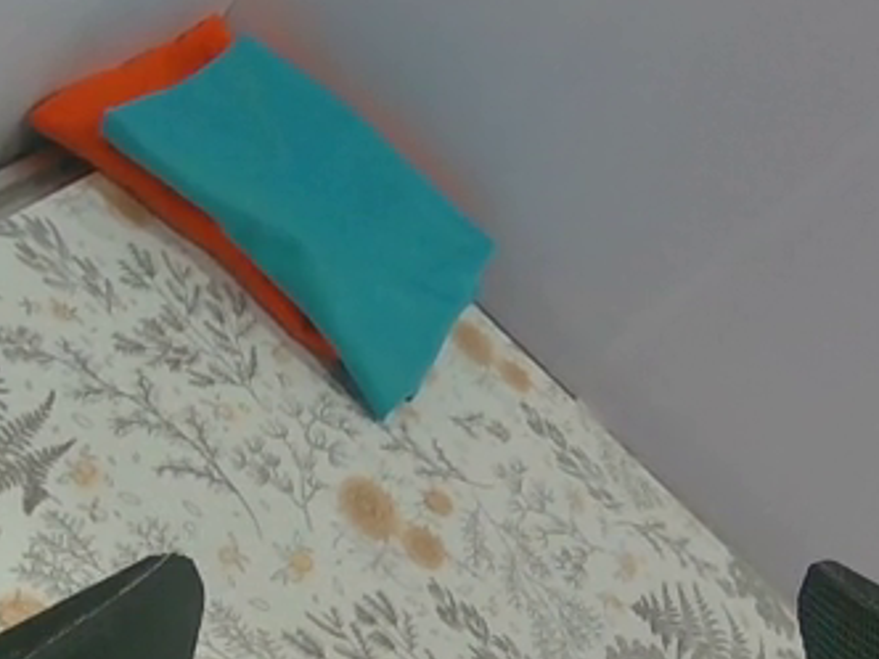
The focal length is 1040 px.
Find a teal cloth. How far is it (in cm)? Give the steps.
Position in the image: (300, 183)
Endpoints: (190, 78), (443, 338)
Span in pixels = sqrt((443 - 190)**2 + (338 - 78)**2) = 363 px
True span ~ 22.6 cm
Distance = focal length * true span / span in pixels = 1040 * 22.6 / 363 = 64.7 cm
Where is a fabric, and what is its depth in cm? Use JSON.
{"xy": [72, 117], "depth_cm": 57.9}
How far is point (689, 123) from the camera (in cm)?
69.3
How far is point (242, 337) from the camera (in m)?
0.602
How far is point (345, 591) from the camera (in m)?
0.551
